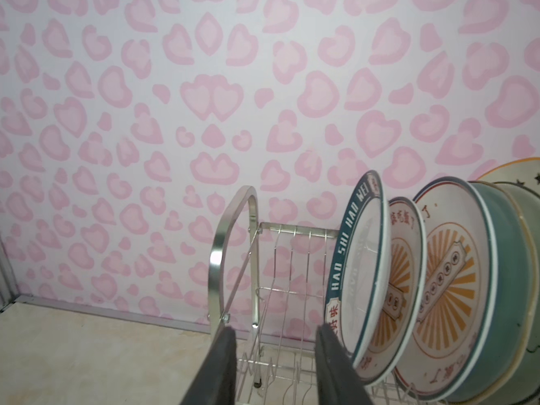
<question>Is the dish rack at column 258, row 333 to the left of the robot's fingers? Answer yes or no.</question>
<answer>yes</answer>
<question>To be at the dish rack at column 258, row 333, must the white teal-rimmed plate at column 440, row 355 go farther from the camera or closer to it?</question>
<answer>farther</answer>
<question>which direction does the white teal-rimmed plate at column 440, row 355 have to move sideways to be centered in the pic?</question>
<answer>left</answer>
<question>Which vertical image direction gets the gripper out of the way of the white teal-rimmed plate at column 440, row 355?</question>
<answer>up</answer>
